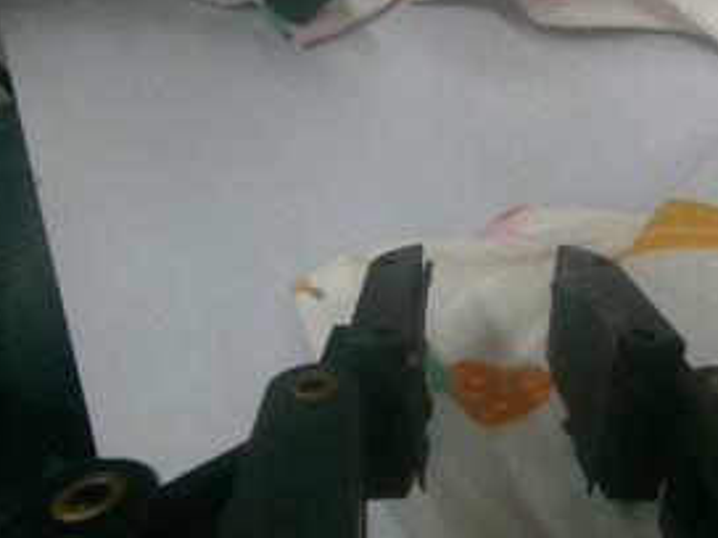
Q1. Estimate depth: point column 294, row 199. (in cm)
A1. The depth is 17.5 centimetres.

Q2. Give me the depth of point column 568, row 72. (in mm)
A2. Around 173 millimetres.

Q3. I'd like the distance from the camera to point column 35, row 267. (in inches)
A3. The depth is 11.7 inches.

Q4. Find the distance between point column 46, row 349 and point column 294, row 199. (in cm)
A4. Somewhere around 18.9 centimetres.

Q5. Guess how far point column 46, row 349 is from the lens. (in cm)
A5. 29.8 centimetres or so.

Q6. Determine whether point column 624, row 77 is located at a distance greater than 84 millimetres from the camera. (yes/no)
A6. yes

